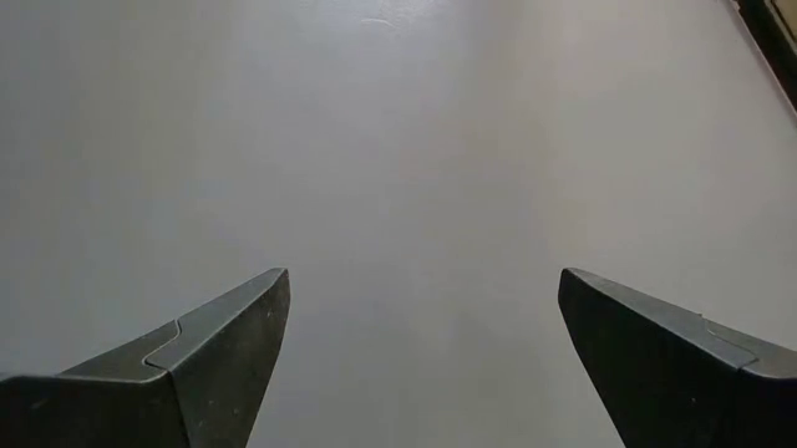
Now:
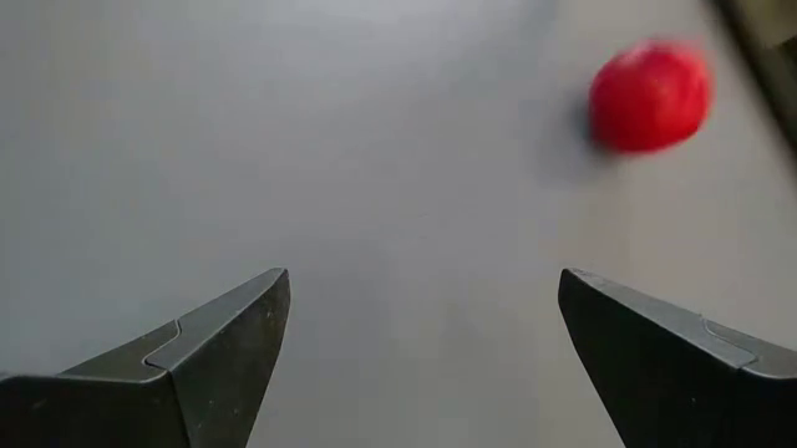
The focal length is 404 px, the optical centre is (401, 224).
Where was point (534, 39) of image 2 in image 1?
[570, 95]
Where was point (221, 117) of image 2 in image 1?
[292, 175]
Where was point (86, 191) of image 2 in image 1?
[182, 241]
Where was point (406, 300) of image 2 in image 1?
[452, 342]
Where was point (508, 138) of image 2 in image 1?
[546, 189]
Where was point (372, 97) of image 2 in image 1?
[422, 154]
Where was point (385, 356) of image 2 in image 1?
[432, 394]
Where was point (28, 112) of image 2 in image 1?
[139, 175]
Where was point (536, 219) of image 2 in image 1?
[572, 266]
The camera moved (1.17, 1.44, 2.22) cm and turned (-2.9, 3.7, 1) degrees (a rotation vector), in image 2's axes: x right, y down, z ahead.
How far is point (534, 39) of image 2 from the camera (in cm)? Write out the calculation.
Same point in image 1: (570, 95)
Lens distortion: small
Corrected for the turn = (570, 95) rotated by (2.9, -3.7, -1) degrees = (540, 73)
Shift in y = 73 − 39 = 34 px
Pixels from centre = 73 − 224 = -151 px
Depth = (focal length × move down − pixels from centre × move ahead) ÷ shift = (404 × 1.44 − (-151) × 2.22) ÷ 34 = (581.76 − (-335.22)) ÷ 34 = 916.98 ÷ 34 = 27.0 cm
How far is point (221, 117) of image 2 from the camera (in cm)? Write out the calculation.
Same point in image 1: (292, 175)
Lens distortion: small
Corrected for the turn = (292, 175) rotated by (2.9, -3.7, -1) degrees = (261, 155)
Shift in x = 261 − 221 = 40 px
Pixels from centre = 261 − 401 = -140 px
Depth = (focal length × move right − pixels from centre × move ahead) ÷ shift = (404 × 1.17 − (-140) × 2.22) ÷ 40 = (472.68 − (-310.8)) ÷ 40 = 783.48 ÷ 40 = 19.6 cm
